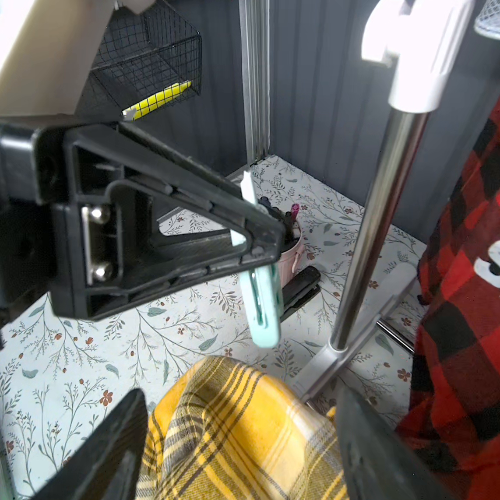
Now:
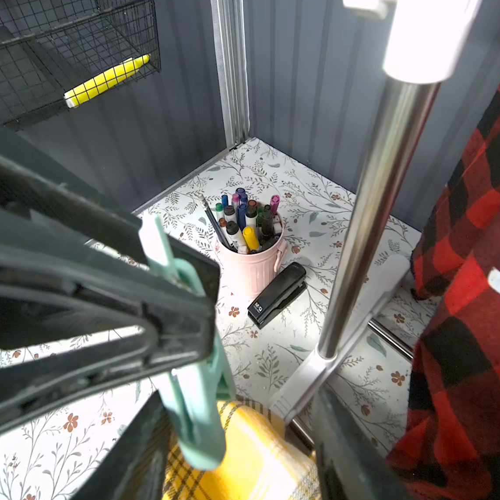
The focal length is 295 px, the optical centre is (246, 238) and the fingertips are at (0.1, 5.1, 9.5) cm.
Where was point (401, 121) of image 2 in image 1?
[402, 140]
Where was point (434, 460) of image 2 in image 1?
[431, 428]
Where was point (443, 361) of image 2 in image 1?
[439, 339]
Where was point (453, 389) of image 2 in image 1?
[447, 361]
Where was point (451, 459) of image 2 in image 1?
[445, 422]
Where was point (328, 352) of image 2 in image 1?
[339, 343]
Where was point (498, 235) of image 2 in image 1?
[482, 232]
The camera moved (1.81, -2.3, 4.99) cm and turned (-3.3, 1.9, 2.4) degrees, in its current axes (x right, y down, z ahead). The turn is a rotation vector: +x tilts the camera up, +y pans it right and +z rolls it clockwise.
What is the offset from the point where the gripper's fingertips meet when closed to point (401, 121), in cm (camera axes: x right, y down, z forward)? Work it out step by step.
Match in image 1: (402, 140)
Lens distortion: small
With the camera's turn undone = (402, 140) rotated by (3.3, -1.9, -2.4) degrees = (388, 116)
Parallax in x = 388 - 401 = -13 px
Pixels from centre = 388 - 246 = 142 px
Depth = (focal length * move right - pixels from centre * move ahead) / parallax = (295 * 1.81 - 142 * 4.99) / (-13) = (533.95 - 708.58) / (-13) = -174.63 / (-13) = 13.4 cm
Right of the camera ≈ 7.0 cm
Down from the camera ≈ -5.0 cm
Offset = (right, down, depth) - fingertips = (7.0, -5.0, 13.4) - (0.1, 5.1, 9.5) = (6.9, -10.1, 3.9) cm
Between the fingers? no
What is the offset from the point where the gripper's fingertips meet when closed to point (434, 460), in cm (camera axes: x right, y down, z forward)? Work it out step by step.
Match in image 1: (431, 428)
Lens distortion: small
With the camera's turn undone = (431, 428) rotated by (3.3, -1.9, -2.4) degrees = (419, 394)
Parallax in y = 394 - 460 = -66 px
Pixels from centre = 394 - 238 = 156 px
Depth = (focal length * move down - pixels from centre * move ahead) / parallax = (295 * (-2.3) - 156 * 4.99) / (-66) = (-678.5 - 778.44) / (-66) = -1456.94 / (-66) = 22.1 cm
Right of the camera ≈ 14.2 cm
Down from the camera ≈ 15.6 cm
Offset = (right, down, depth) - fingertips = (14.2, 15.6, 22.1) - (0.1, 5.1, 9.5) = (14.1, 10.5, 12.6) cm
Between the fingers? no
